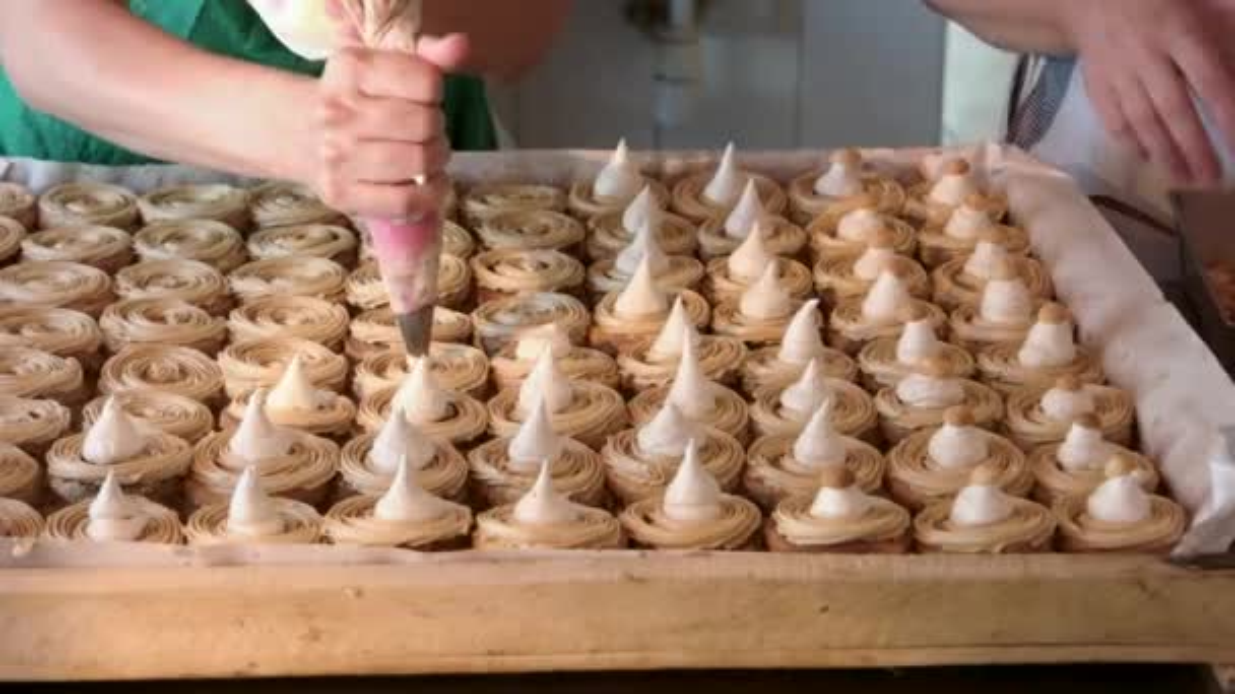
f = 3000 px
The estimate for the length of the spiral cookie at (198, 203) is 0.06 metres.
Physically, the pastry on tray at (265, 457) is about 0.07 metres in length.
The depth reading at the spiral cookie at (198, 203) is 1.68 metres.
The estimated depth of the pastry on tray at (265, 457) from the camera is 1.41 metres.
